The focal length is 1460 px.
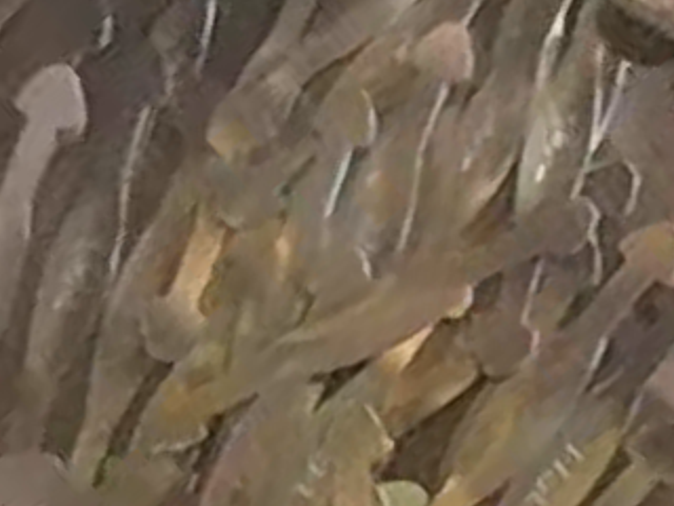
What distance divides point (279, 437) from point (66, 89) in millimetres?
124

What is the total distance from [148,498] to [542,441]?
116mm

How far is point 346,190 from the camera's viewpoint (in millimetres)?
445

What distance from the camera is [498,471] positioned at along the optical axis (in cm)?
42.5

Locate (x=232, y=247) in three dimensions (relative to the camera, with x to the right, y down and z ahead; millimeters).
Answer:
(-31, -2, 441)

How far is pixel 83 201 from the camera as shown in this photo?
0.443 m

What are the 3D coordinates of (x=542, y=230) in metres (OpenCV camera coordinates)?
(0.062, -0.007, 0.443)

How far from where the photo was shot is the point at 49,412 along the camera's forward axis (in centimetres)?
42.8

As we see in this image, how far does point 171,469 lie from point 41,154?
0.103 metres

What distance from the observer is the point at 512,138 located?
0.453 metres

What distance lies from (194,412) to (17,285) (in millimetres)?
65

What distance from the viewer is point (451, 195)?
44.6cm

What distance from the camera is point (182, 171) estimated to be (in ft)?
1.463

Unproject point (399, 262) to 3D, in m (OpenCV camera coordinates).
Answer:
(0.019, 0.003, 0.439)

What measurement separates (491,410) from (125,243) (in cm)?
12.0

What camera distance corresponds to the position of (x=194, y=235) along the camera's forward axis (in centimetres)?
44.2

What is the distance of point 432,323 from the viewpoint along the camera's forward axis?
43.4 centimetres

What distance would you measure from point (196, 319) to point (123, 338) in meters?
0.023
